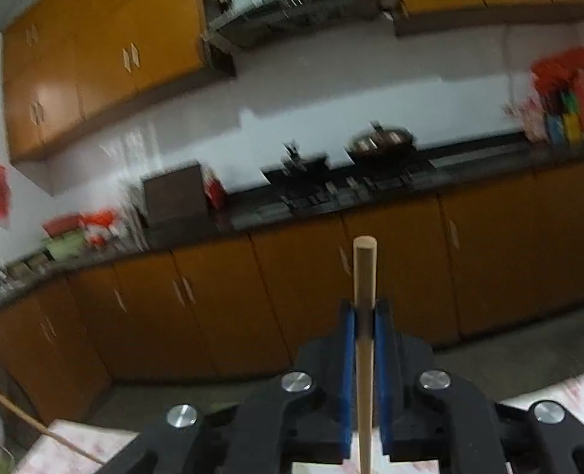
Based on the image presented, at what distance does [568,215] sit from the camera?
3.992 feet

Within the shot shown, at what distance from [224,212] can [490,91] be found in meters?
1.54

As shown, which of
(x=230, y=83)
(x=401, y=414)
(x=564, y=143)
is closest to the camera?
(x=401, y=414)

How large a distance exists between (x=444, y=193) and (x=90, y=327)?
1.91m

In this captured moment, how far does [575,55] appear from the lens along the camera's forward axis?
1342 mm

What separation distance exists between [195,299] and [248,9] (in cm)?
127.1

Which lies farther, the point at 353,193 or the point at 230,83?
the point at 230,83

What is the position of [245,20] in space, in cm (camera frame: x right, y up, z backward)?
(-24.0, 91.7, -139.5)

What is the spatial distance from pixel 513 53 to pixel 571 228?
103.9cm

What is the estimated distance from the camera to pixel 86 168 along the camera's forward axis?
7.340 ft

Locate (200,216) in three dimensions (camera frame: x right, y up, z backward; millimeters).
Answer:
(-503, 109, -1990)

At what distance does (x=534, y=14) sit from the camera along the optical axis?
1331mm

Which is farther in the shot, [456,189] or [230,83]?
[230,83]

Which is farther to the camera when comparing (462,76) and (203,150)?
(203,150)

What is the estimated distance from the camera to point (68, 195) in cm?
231.9

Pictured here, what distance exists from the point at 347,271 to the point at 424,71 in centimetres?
112.2

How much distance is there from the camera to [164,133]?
2061mm

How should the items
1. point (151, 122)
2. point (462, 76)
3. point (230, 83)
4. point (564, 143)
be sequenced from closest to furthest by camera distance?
point (564, 143) → point (462, 76) → point (230, 83) → point (151, 122)

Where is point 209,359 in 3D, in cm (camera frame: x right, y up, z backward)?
(-41.4, -58.7, -170.2)

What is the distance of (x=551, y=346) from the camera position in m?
1.23

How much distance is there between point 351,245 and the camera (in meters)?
1.43

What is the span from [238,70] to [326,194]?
36.08 inches

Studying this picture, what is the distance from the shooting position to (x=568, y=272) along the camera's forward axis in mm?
1280
